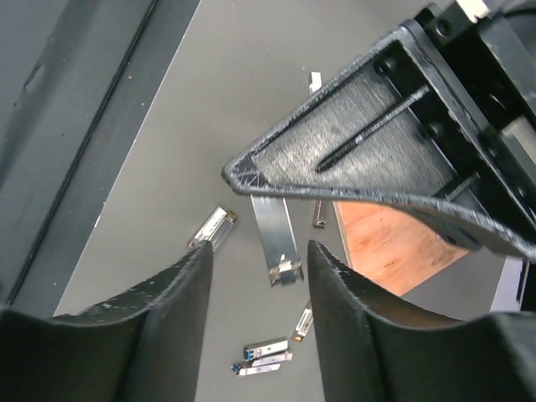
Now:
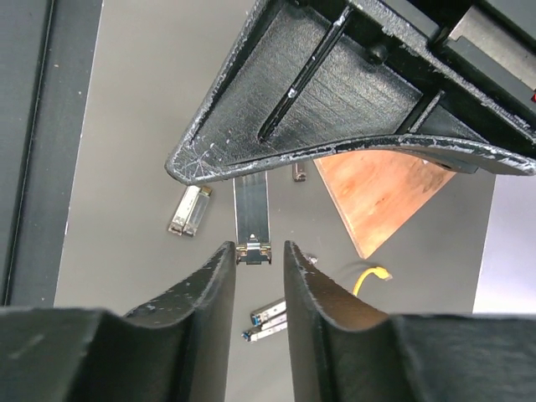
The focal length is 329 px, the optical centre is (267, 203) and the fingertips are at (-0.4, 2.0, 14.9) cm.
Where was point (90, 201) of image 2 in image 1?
[125, 202]
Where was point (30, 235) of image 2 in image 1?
[62, 220]
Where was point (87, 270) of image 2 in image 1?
[104, 266]
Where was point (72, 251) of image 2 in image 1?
[95, 245]
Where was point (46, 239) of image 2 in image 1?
[75, 227]
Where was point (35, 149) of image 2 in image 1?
[90, 144]
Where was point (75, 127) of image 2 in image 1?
[131, 133]
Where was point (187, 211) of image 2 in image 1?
[210, 231]
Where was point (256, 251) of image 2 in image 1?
[289, 272]
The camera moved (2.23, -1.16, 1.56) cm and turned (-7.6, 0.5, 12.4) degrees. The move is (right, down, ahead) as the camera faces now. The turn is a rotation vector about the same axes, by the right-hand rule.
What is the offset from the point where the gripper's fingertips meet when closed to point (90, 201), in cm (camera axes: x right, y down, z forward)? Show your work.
Same point in image 1: (125, 202)
Lens distortion: small
Without the rotation = (125, 202) rotated by (7.6, -0.5, -12.4) degrees = (120, 190)
Shift in x = 120 - 90 = 30 px
Pixels from centre = 120 - 267 = -147 px
Depth = (focal length × move right - pixels from centre × move ahead) / shift = (329 × 2.23 - (-147) × 1.56) / 30 = (733.67 - (-229.32)) / 30 = 962.99 / 30 = 32.1 cm
Right of the camera ≈ -17.5 cm
Down from the camera ≈ -0.2 cm
Offset = (right, down, depth) - fingertips = (-17.5, -0.2, 32.1) - (-0.4, 2.0, 14.9) = (-17.1, -2.2, 17.2) cm
Would closing now pinch that exact spot? no
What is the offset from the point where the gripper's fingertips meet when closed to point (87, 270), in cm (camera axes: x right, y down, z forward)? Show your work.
Same point in image 1: (104, 266)
Lens distortion: small
Without the rotation = (104, 266) rotated by (7.6, -0.5, -12.4) degrees = (117, 255)
Shift in x = 117 - 87 = 30 px
Pixels from centre = 117 - 267 = -150 px
Depth = (focal length × move right - pixels from centre × move ahead) / shift = (329 × 2.23 - (-150) × 1.56) / 30 = (733.67 - (-234)) / 30 = 967.67 / 30 = 32.3 cm
Right of the camera ≈ -17.9 cm
Down from the camera ≈ 6.6 cm
Offset = (right, down, depth) - fingertips = (-17.9, 6.6, 32.3) - (-0.4, 2.0, 14.9) = (-17.5, 4.6, 17.4) cm
Would closing now pinch that exact spot? no
